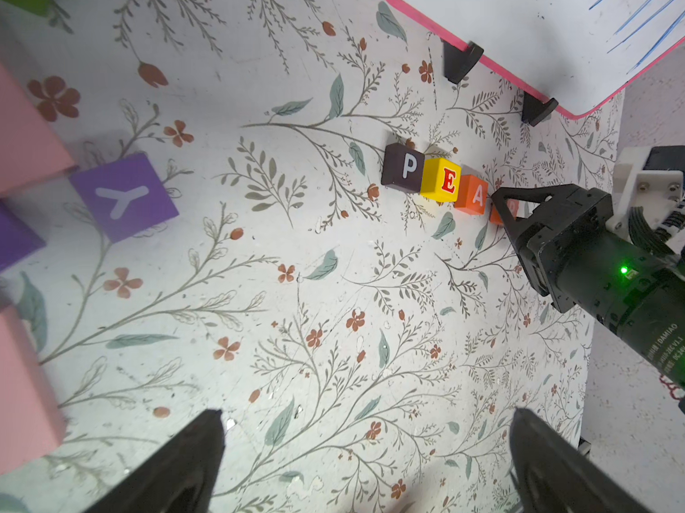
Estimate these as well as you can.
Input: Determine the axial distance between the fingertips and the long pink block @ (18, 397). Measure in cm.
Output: Depth-wise, along the approach, the long pink block @ (18, 397) lies in front of the fingers by 2.2 centimetres.
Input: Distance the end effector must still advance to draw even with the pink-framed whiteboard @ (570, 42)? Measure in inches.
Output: Counting only the direction the gripper points, the pink-framed whiteboard @ (570, 42) is ahead of the jaw tips by 10.2 inches.
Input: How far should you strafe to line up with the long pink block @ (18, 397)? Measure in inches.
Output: Measured left/right from the fingertips, the long pink block @ (18, 397) sits 5.7 inches left.
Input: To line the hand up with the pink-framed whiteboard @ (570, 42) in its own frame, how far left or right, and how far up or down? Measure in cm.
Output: Aligning the claw with the pink-framed whiteboard @ (570, 42) in the tool frame takes 17.7 centimetres right and 12.5 centimetres up.
